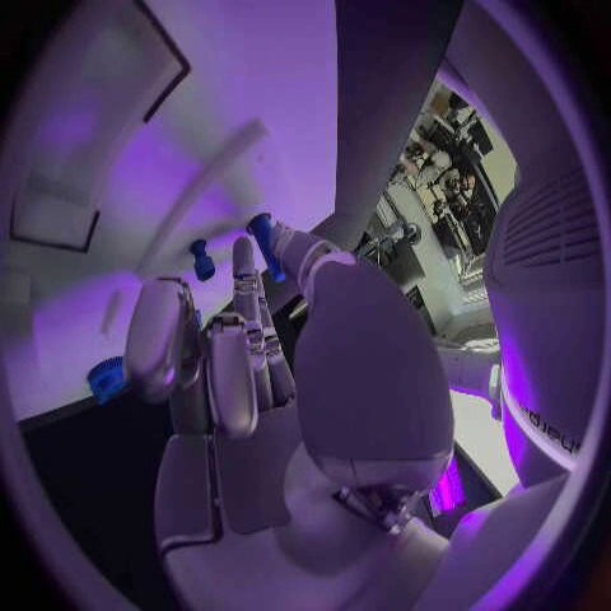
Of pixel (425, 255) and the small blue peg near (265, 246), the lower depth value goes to the small blue peg near (265, 246).
